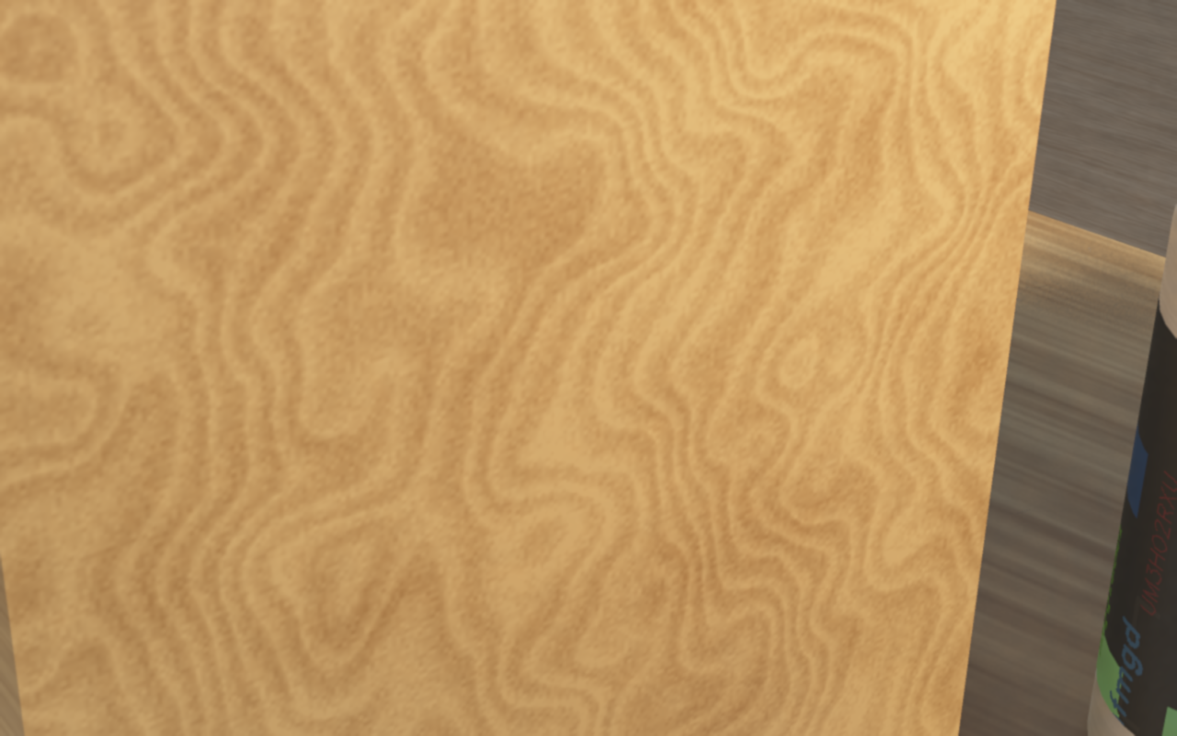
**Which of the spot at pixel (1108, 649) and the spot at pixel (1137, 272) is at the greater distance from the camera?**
the spot at pixel (1137, 272)

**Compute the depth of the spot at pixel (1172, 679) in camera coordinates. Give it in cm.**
roughly 48.3 centimetres

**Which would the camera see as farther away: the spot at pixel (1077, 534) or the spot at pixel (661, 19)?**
the spot at pixel (1077, 534)

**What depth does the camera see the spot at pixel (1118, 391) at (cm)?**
roughly 62.7 centimetres

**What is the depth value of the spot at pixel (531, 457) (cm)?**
roughly 38.4 centimetres

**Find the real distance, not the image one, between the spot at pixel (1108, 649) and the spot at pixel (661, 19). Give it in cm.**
roughly 20.0 centimetres

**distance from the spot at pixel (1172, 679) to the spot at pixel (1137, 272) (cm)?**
roughly 21.3 centimetres

